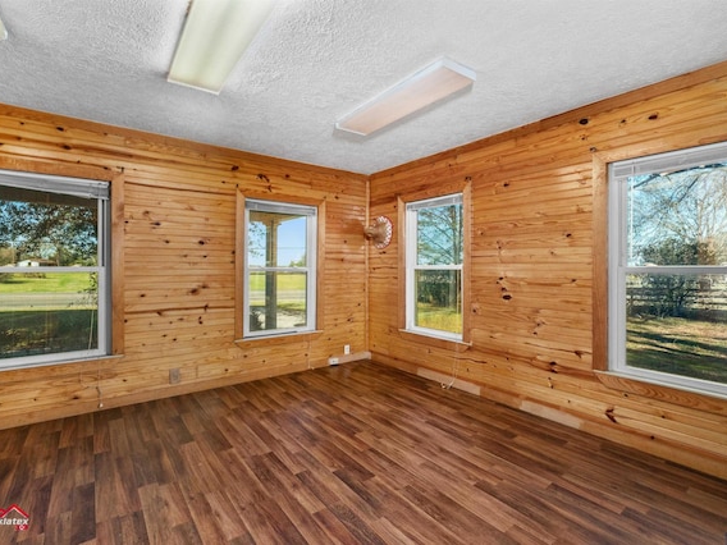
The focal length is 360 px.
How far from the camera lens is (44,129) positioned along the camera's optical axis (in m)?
3.09

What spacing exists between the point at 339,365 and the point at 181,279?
2158mm

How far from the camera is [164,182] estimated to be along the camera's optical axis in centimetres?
361

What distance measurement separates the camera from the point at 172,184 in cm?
365

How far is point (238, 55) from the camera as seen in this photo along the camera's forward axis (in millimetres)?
2121

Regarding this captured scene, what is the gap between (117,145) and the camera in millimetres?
3389

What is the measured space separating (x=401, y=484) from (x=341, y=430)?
0.81 m

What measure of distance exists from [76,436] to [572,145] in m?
4.51

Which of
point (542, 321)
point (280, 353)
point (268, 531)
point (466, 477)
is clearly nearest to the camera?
point (268, 531)

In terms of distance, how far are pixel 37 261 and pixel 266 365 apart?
2286 millimetres

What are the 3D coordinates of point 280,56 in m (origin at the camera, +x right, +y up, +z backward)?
(-0.49, 1.30, -2.19)

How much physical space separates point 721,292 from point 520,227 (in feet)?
4.68

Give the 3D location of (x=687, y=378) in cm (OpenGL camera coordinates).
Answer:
(223, -73, -240)

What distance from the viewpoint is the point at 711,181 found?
2304 millimetres

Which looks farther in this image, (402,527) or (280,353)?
(280,353)

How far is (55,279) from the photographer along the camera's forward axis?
10.6ft

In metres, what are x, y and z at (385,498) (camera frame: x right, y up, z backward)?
(0.13, -1.26, -2.00)

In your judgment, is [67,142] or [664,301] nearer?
[664,301]

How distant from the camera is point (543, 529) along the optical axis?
1740mm

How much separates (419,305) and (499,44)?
3.00 m

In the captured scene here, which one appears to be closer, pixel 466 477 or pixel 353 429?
pixel 466 477

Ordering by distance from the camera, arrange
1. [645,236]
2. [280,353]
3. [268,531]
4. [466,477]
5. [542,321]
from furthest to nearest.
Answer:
1. [280,353]
2. [542,321]
3. [645,236]
4. [466,477]
5. [268,531]

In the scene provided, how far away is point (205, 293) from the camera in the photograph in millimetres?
3826
